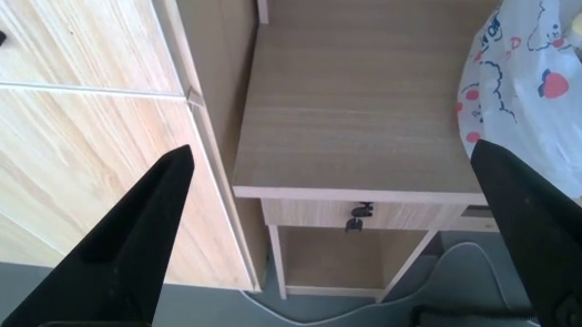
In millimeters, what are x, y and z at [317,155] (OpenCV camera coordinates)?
(34, -9, 486)

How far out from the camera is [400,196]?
0.462 meters

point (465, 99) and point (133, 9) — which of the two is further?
point (465, 99)

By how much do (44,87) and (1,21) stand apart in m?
0.080

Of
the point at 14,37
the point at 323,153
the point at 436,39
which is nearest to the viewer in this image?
the point at 14,37

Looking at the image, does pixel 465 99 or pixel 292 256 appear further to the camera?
pixel 292 256

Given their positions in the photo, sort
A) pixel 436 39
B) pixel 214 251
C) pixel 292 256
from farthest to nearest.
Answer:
pixel 292 256 > pixel 214 251 > pixel 436 39

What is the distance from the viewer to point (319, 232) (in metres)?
1.060

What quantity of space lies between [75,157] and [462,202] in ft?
1.718

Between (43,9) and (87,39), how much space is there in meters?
0.038

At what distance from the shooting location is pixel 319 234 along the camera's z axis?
3.470 feet

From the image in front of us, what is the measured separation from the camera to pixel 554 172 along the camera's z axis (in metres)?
0.393

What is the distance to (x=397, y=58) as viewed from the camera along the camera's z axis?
59.8 centimetres

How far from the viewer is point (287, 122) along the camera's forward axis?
520mm

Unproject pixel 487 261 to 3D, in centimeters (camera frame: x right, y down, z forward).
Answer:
(60.2, 30.1, 112.4)

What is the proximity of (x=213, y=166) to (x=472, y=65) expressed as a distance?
0.386 m

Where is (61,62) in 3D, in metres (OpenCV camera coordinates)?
(-0.229, -0.100, 0.374)

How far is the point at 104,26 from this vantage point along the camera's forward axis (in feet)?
1.088

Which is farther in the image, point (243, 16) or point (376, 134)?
point (243, 16)

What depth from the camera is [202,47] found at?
404 mm

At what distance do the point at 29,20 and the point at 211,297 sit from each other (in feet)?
2.934

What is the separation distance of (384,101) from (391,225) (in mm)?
191

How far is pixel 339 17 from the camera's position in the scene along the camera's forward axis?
65.9 cm
